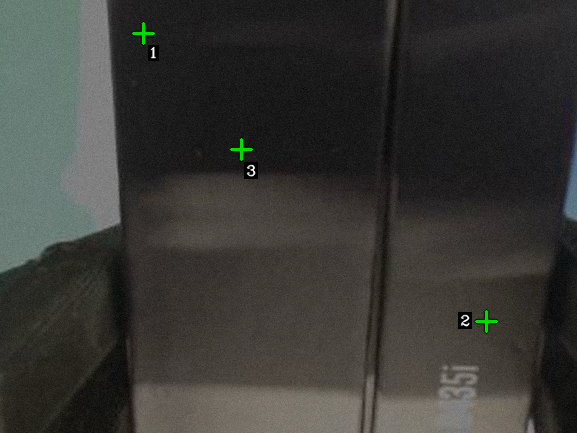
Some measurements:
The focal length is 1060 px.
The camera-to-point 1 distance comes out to 10 centimeters.
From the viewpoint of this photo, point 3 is 11 centimeters away.
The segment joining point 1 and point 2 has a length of 5 centimeters.
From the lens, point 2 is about 12 centimeters away.
